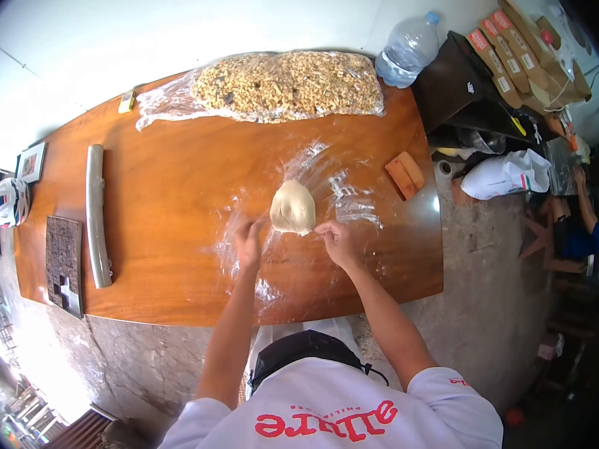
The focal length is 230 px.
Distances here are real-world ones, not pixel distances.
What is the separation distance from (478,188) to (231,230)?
5.791 feet

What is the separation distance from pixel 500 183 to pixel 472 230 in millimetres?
567

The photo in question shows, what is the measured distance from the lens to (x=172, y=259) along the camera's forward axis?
0.629m

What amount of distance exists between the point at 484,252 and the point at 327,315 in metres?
1.766

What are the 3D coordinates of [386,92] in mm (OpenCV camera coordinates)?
(319, -472, 687)

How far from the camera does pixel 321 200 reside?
26.39 inches

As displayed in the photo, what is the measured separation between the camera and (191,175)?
0.647 m

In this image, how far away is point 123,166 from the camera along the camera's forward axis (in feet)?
2.010

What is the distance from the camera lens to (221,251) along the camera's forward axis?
642mm

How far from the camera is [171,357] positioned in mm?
1345

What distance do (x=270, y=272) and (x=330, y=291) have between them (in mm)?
184

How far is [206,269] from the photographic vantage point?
25.15 inches

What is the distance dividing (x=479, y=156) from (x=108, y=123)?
2.231 metres

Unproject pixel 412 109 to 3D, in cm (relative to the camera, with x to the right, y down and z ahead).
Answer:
(43.1, -42.8, 71.0)

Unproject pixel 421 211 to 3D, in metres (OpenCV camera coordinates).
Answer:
(0.411, -0.042, 0.696)

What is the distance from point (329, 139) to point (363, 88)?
0.742 ft

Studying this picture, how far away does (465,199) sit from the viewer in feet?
4.825

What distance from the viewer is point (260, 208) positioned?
0.657m
